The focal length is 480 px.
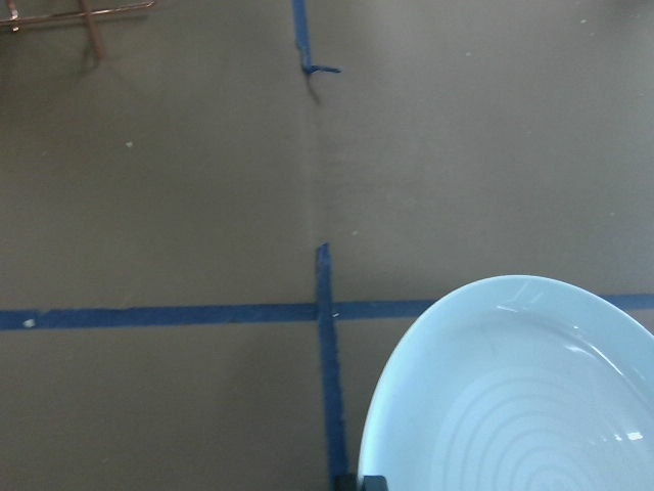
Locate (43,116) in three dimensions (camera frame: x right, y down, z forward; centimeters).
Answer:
(-16.4, -7.6, 27.3)

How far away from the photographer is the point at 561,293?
0.737 feet

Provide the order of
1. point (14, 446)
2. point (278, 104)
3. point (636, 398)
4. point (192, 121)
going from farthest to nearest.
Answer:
point (278, 104)
point (192, 121)
point (636, 398)
point (14, 446)

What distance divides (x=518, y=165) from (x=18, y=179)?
12.03 inches

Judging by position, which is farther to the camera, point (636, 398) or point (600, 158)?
point (600, 158)

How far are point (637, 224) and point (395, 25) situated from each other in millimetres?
231

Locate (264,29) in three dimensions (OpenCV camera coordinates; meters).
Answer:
(-0.046, -0.159, 0.345)

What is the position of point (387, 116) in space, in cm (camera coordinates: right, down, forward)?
(4.1, -9.1, 32.6)

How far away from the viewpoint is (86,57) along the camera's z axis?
0.300m

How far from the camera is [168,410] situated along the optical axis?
21.0 centimetres

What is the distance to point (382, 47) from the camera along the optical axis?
361 mm

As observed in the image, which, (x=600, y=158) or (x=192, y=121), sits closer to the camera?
(x=192, y=121)

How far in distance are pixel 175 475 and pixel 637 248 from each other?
1.009 ft

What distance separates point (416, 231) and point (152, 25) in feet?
0.748

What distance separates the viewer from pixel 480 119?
0.343 metres

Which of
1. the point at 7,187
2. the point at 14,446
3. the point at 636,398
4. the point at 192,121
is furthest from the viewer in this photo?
the point at 192,121

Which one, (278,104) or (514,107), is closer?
(278,104)

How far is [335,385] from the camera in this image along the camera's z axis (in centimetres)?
22.9

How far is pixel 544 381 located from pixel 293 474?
123 mm

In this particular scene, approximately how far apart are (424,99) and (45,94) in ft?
0.803

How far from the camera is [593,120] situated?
1.208 feet

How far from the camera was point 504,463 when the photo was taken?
8.18 inches

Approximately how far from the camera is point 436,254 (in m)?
0.278
